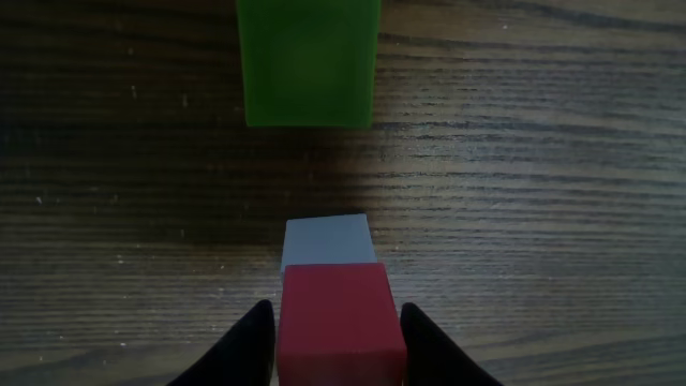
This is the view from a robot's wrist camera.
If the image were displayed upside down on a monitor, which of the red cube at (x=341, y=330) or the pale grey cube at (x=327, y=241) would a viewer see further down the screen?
The pale grey cube
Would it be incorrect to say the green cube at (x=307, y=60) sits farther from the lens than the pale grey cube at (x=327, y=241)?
Yes
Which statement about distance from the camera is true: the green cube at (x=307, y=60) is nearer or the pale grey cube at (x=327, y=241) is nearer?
The green cube is nearer
